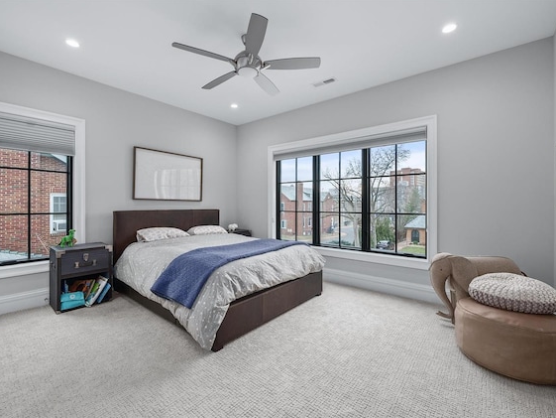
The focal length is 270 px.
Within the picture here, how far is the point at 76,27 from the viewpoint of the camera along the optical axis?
2.41 meters

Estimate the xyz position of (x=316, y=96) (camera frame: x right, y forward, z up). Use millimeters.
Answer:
(572, 3952, 1655)

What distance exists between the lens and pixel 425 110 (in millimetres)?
3243

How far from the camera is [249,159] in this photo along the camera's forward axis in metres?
5.17

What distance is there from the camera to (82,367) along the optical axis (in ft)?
6.32

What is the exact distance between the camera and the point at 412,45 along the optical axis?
2.68 m

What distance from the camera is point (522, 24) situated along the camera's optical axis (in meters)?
2.39

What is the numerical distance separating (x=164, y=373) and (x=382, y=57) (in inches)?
140

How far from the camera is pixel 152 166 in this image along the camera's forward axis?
4009mm

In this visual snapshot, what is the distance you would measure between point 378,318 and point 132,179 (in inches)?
144

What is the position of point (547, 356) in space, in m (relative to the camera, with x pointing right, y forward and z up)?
(1.71, 1.71, -0.94)

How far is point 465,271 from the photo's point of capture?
2374 millimetres

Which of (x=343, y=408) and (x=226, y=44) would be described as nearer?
(x=343, y=408)

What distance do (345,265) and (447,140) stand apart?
208 centimetres

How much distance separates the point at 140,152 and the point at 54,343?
2.54m

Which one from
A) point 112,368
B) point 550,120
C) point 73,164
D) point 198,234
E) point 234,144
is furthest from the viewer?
point 234,144

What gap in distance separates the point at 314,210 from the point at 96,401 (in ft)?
11.6

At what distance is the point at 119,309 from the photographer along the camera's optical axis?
9.74 ft

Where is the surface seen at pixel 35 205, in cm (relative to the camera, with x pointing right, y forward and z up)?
(-286, 311, 5)

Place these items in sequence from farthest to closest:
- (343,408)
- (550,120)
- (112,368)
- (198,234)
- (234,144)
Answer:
1. (234,144)
2. (198,234)
3. (550,120)
4. (112,368)
5. (343,408)

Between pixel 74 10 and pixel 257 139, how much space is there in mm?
3140

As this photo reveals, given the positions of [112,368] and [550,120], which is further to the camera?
[550,120]

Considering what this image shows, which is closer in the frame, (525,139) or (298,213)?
(525,139)
